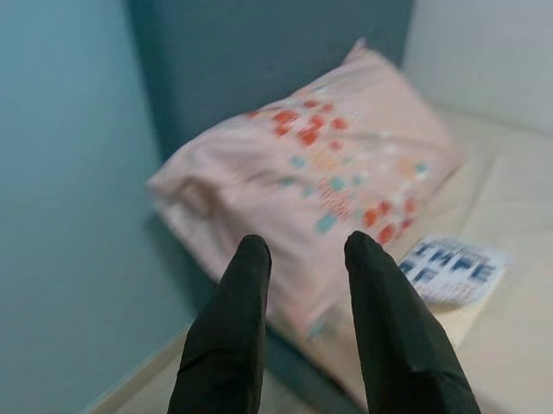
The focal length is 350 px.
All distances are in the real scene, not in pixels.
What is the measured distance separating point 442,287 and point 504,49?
2.440ft

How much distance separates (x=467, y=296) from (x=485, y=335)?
58 millimetres

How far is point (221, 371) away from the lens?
60 mm

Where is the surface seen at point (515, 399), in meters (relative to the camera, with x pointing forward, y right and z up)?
(0.436, 0.291, -0.241)

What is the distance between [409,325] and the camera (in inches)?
2.61

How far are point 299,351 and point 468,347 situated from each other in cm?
29.1

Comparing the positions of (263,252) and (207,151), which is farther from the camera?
(207,151)

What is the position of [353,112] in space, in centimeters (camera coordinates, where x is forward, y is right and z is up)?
(66.4, 13.9, 17.5)

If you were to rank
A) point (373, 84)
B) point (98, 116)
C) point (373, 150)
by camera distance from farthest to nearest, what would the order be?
1. point (373, 84)
2. point (373, 150)
3. point (98, 116)

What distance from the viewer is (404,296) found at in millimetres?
72

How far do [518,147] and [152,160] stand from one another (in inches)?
34.96

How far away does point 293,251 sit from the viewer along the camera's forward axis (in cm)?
52.0

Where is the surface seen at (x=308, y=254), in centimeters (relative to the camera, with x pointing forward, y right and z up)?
(51.7, 4.1, -7.2)

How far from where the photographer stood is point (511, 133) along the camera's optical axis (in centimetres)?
97.1

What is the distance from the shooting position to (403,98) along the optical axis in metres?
0.77

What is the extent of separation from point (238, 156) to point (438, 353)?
49.3cm

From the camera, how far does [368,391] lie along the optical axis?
6.9 cm

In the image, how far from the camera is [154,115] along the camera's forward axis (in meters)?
0.58

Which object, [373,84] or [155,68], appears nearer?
[155,68]

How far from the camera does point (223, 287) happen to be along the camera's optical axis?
0.08 metres

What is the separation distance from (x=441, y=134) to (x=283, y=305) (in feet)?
1.72

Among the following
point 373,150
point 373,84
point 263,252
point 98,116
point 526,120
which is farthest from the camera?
point 526,120
